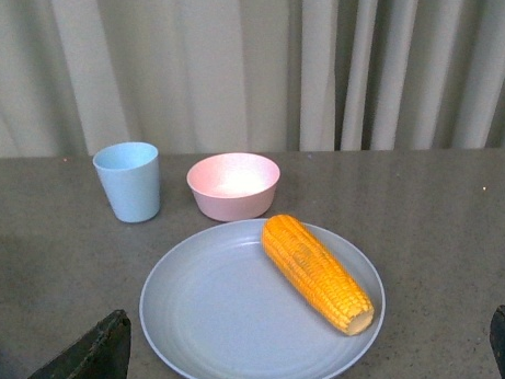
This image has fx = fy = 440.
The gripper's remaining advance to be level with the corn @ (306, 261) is 0.268 m.
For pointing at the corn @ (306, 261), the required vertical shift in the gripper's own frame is down.
